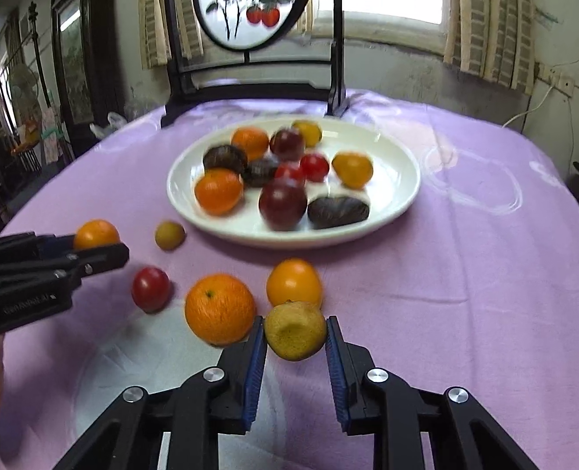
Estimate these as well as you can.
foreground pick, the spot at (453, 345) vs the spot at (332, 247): the spot at (453, 345)
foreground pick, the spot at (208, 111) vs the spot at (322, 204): the spot at (322, 204)
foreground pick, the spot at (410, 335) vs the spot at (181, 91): the spot at (410, 335)
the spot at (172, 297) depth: 18.6 cm
